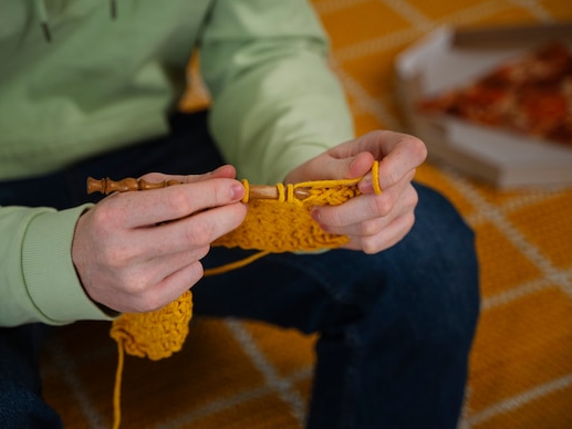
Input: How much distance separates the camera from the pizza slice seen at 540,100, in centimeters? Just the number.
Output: 107.6
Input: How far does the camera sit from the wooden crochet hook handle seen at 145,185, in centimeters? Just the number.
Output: 55.7
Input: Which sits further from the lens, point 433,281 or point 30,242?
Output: point 433,281
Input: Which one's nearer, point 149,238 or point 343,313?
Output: point 149,238
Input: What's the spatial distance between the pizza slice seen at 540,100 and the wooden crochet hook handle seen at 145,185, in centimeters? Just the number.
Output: 62.0
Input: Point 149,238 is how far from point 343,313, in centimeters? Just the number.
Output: 20.4
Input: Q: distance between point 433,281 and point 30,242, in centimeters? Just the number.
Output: 26.1
